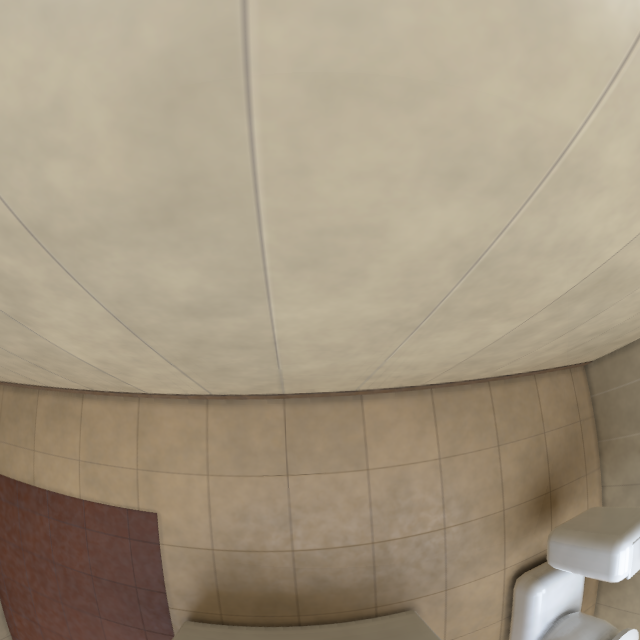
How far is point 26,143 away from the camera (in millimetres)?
152

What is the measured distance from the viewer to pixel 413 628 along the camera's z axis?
0.746 m

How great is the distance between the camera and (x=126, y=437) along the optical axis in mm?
1109

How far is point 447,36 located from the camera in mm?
131

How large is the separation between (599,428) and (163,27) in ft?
7.241

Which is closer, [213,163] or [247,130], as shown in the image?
[247,130]

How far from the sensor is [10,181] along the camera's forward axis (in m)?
0.177

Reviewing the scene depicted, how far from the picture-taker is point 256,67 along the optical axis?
6.05 inches

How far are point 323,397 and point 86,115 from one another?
122.1 cm

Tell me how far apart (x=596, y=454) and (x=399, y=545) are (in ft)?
4.253

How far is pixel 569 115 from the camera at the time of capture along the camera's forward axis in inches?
6.57

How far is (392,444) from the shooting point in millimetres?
1207

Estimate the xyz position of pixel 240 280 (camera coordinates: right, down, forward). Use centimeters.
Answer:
(-10.4, -5.2, 40.1)

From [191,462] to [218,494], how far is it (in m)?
0.168

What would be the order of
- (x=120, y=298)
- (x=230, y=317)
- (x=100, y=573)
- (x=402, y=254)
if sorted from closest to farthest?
(x=402, y=254), (x=120, y=298), (x=230, y=317), (x=100, y=573)

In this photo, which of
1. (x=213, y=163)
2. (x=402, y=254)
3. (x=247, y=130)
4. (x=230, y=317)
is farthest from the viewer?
(x=230, y=317)

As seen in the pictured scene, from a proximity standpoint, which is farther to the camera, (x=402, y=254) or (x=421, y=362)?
(x=421, y=362)

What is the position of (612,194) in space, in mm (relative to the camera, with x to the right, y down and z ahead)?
(351, -151, 241)

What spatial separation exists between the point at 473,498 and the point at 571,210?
1.302 metres

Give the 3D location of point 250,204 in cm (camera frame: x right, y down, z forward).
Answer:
(-6.5, -10.8, 27.6)

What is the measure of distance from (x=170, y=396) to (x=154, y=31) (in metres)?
1.247

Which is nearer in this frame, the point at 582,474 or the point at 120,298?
the point at 120,298

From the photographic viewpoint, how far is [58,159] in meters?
0.180
